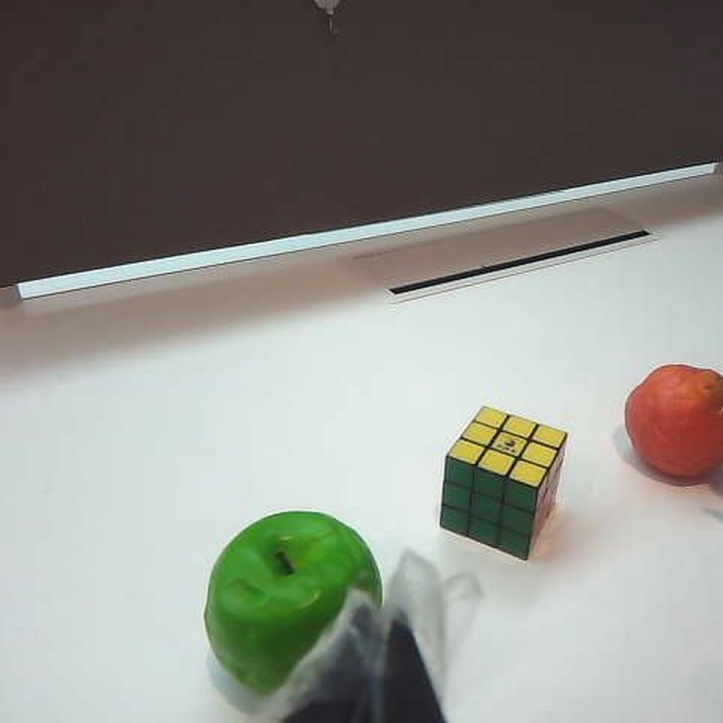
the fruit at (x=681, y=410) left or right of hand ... right
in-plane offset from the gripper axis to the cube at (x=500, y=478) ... right 38mm, then down 161mm
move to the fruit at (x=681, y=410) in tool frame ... right 158mm, then down 160mm, then forward 306mm
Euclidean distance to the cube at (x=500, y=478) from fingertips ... 289mm
